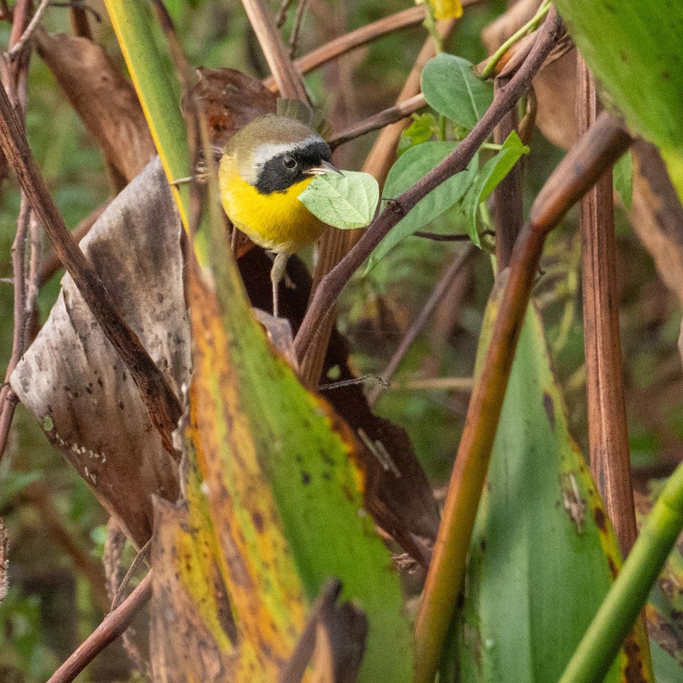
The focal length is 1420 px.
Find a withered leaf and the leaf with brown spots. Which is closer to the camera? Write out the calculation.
Withered leaf: at (95, 368), depth ≈ 42.6 cm
Leaf with brown spots: at (277, 483), depth ≈ 30.6 cm
Compare the depths: 30.6 < 42.6
Closer: leaf with brown spots
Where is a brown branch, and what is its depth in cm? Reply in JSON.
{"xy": [426, 185], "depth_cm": 36.8}
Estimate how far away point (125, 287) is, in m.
0.44
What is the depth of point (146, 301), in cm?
43.7
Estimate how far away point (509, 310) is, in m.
0.32
